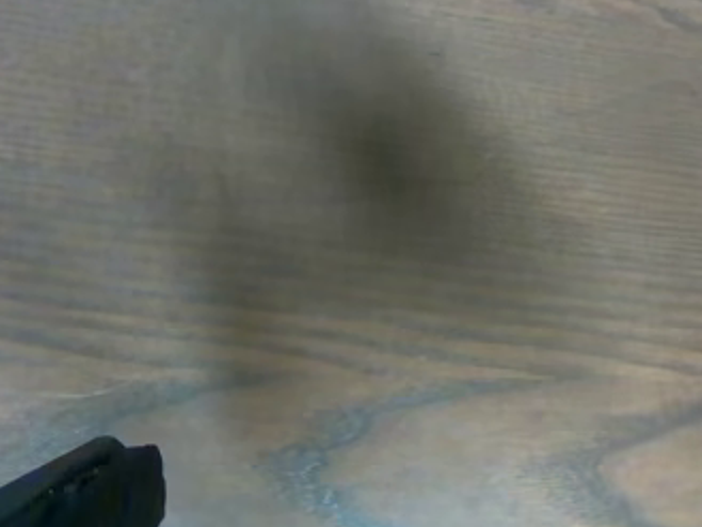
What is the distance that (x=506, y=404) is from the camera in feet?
0.909

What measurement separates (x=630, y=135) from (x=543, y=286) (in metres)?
0.090

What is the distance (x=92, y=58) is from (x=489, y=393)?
212 mm

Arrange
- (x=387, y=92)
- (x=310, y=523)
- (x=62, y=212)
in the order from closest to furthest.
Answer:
1. (x=310, y=523)
2. (x=62, y=212)
3. (x=387, y=92)

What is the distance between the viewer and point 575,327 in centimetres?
28.7

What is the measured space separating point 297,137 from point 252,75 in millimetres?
34

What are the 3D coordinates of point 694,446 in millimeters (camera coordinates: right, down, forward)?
(145, 79, 277)

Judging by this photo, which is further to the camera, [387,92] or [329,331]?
[387,92]

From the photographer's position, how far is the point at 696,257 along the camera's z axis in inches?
11.76

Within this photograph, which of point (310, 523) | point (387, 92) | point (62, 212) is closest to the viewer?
point (310, 523)

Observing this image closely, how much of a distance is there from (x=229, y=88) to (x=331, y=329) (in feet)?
0.365

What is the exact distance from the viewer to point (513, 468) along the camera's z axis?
271 millimetres

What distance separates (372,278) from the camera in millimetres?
287

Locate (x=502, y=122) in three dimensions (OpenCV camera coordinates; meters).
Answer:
(0.069, -0.064, 0.309)

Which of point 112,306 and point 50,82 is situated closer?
point 112,306

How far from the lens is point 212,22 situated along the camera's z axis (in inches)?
12.24

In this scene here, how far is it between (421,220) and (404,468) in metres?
0.100

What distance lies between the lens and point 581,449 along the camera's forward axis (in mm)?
274

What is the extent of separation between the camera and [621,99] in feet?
1.039

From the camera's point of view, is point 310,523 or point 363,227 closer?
point 310,523

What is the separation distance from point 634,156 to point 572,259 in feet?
0.206

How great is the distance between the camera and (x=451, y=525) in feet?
0.868

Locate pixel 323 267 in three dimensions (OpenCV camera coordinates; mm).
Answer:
(-10, 2, 287)
